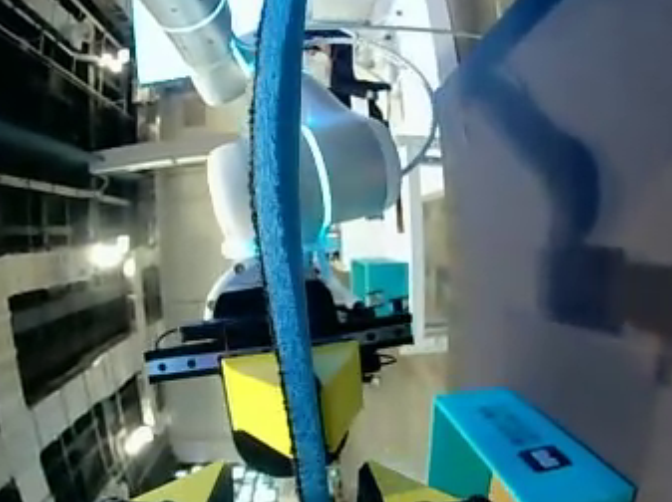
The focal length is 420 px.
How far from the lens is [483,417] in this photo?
55.5 cm

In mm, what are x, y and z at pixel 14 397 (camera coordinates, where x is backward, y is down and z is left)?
(-4174, 1837, 4272)

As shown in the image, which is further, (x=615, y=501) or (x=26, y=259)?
(x=26, y=259)

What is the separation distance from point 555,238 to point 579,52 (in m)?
0.257

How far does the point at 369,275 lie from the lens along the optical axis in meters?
1.513

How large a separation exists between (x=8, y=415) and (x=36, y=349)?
1118mm

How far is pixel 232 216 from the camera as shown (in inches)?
14.16

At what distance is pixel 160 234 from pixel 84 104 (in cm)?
295.2

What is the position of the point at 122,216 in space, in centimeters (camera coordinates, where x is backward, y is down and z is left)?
(-741.9, -77.0, 408.7)

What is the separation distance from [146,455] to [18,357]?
4.022m

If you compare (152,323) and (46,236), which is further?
(152,323)

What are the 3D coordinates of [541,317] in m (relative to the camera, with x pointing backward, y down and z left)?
(-0.573, 0.091, -0.309)

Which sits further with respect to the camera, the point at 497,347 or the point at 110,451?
the point at 110,451

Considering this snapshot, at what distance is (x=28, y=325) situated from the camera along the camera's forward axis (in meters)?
4.704

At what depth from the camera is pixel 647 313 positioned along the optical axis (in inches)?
13.79

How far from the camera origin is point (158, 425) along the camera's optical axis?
7.493 meters

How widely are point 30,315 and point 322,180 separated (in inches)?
244.10

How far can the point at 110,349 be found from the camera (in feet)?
21.789

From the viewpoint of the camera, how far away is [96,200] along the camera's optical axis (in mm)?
6569

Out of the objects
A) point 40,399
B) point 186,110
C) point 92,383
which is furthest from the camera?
point 186,110

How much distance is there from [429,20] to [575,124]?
2.560 m

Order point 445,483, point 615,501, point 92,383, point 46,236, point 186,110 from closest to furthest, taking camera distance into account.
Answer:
point 615,501 < point 445,483 < point 46,236 < point 92,383 < point 186,110

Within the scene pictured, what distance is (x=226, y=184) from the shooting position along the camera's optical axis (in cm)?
35.6
